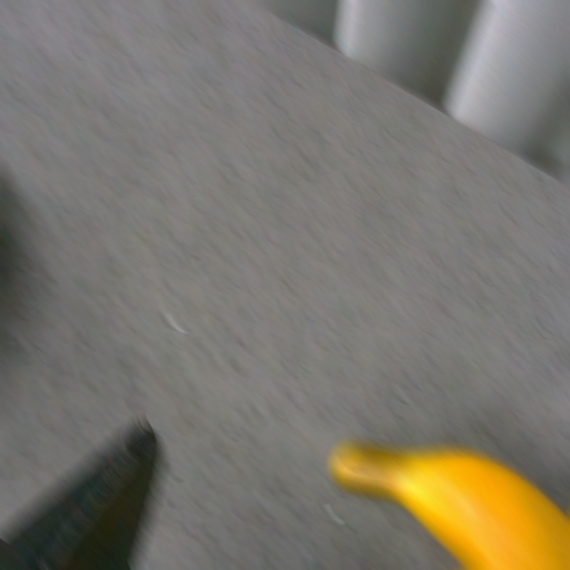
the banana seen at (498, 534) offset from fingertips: right by 5.3cm; down by 7.5cm; forward by 3.4cm
